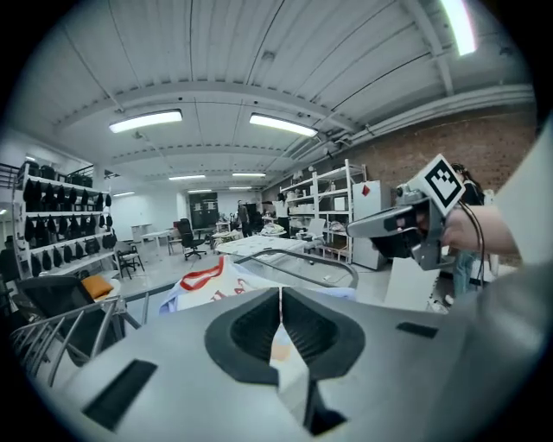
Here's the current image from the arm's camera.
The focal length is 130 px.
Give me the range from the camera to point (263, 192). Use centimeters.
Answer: Around 591.8 cm.
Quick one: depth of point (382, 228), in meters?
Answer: Around 0.164 m.
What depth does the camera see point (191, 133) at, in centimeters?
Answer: Around 215.9 cm.
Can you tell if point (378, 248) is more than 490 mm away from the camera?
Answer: Nope.
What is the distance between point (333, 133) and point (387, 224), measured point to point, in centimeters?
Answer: Around 342.1 cm.
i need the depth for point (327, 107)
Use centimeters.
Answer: Around 181.2 cm.
